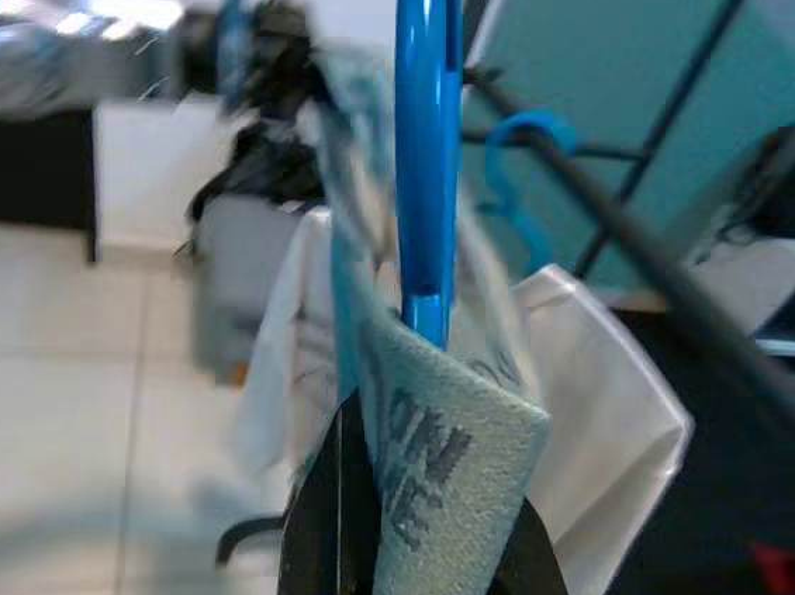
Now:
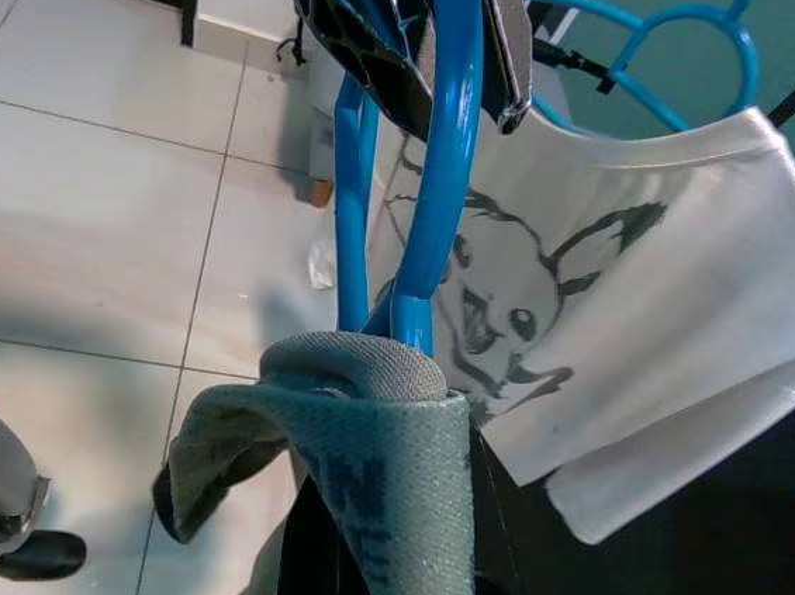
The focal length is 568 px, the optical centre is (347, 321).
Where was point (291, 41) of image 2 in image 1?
[189, 244]
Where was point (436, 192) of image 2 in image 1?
moved
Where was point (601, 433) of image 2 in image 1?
hidden
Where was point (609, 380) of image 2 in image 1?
hidden
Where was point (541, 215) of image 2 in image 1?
hidden
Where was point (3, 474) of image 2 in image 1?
out of view
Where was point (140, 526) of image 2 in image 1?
out of view
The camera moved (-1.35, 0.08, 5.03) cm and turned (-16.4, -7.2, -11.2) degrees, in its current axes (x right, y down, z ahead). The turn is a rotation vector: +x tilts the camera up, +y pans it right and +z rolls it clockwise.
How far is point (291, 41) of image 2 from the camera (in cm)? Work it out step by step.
In image 1: (189, 244)
Lens distortion: small
Corrected for the turn = (189, 244) rotated by (16.4, 7.2, 11.2) degrees = (288, 47)
Disparity in y = 47 − 41 = 6 px, too small to triangulate
Depth by eye ≈ 143.3 cm
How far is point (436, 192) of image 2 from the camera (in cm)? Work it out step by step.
In image 1: it moved, so can't triangulate
Depth by eye ≈ 9.7 cm
